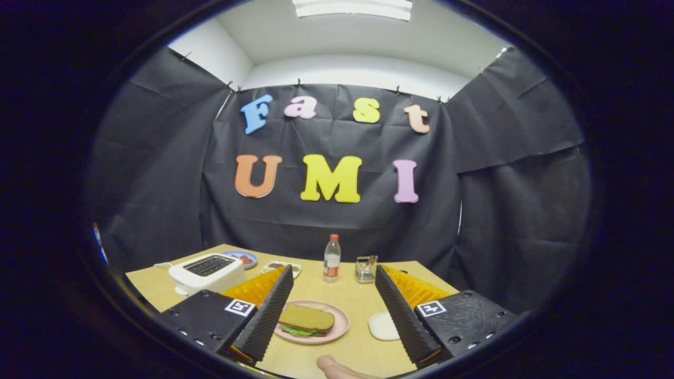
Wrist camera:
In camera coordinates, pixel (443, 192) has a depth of 98 cm.
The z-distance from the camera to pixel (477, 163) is 79 cm.
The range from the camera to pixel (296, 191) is 100 cm.
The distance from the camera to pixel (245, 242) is 90 cm.
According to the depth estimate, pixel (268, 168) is 101 cm from the camera.
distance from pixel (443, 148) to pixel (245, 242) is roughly 152 cm
